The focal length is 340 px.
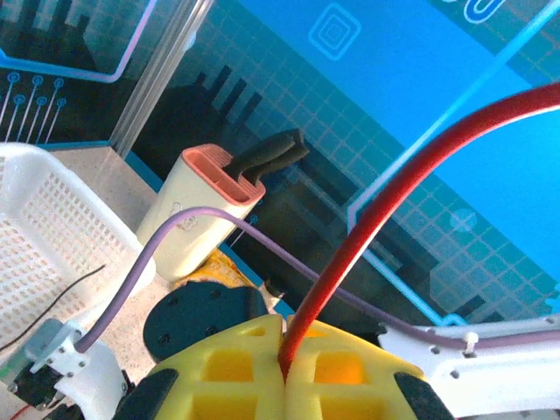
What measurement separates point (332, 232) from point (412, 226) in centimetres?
15.2

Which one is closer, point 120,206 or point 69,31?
point 69,31

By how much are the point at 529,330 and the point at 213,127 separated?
637 mm

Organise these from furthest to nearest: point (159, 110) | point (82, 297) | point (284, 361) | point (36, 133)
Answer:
point (159, 110), point (36, 133), point (82, 297), point (284, 361)

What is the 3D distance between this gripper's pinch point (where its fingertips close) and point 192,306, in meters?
0.13

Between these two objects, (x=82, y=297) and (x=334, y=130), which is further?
(x=334, y=130)

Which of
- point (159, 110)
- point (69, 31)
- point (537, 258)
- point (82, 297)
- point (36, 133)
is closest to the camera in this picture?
point (82, 297)

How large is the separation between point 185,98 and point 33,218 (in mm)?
390

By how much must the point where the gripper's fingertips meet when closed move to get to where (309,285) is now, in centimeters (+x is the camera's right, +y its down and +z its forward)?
(6.2, 13.0, 64.1)

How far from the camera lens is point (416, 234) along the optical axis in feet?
2.09

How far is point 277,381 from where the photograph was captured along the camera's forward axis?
6.1 cm

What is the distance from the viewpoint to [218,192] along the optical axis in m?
0.50

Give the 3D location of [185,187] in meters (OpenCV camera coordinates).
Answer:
(-0.143, -0.033, 0.513)

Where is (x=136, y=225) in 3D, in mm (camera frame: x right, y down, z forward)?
(-270, 30, 638)

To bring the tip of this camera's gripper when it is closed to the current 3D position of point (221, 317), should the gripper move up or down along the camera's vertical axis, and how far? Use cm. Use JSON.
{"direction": "down", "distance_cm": 2.8}

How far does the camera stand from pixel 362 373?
0.219 ft

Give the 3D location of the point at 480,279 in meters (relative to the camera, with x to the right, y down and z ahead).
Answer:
(0.367, 0.128, 0.617)

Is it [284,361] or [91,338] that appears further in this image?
[91,338]

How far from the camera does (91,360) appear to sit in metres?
0.24

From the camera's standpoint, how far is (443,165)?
1.943 ft

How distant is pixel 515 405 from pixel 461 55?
508 mm

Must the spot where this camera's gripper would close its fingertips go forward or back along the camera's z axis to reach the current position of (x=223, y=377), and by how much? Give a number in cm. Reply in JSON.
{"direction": "back", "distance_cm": 2.2}

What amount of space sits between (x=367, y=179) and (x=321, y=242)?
16.0cm

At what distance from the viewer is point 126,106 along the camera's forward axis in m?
0.75

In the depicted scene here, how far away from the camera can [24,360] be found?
200mm

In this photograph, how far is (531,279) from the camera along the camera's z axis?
589 millimetres

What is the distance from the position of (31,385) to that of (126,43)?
24.08 inches
